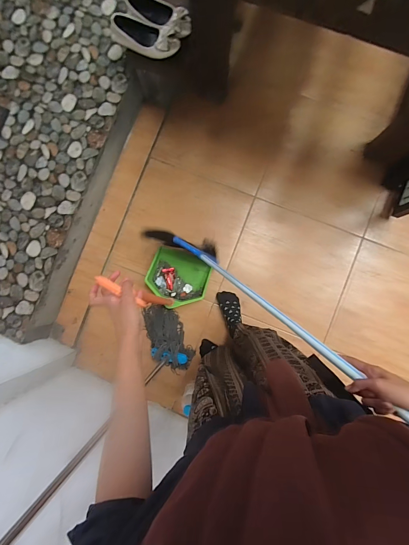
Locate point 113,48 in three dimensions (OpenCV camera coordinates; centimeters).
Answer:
(-33.8, -83.2, 104.5)

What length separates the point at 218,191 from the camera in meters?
1.25

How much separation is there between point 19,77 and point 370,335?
174.8 cm

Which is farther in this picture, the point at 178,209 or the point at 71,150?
the point at 178,209

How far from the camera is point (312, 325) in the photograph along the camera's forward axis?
119.4 centimetres

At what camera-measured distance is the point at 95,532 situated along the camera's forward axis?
26.2 cm

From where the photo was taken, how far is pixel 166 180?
1244 millimetres

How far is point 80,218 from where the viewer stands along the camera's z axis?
110.2 cm

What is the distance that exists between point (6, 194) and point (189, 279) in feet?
2.53

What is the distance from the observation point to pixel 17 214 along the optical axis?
106.8cm

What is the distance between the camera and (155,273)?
4.011 ft

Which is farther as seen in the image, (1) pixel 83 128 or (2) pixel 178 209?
(2) pixel 178 209

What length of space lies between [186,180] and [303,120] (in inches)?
22.24

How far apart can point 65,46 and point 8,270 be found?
87.9 cm

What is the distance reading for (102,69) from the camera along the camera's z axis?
1060 mm

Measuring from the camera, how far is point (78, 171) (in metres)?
1.05

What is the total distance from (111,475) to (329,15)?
3.045ft

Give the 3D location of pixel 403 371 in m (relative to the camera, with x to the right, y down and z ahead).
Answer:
(0.861, 0.428, 1.219)

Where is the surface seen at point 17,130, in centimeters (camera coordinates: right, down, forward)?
(-71.2, -54.4, 107.3)

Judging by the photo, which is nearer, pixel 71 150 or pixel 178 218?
pixel 71 150

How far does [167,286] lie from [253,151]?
0.71 metres

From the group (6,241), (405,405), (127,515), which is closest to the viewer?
(127,515)

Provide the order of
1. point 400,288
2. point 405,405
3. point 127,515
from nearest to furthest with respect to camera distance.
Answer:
point 127,515, point 405,405, point 400,288
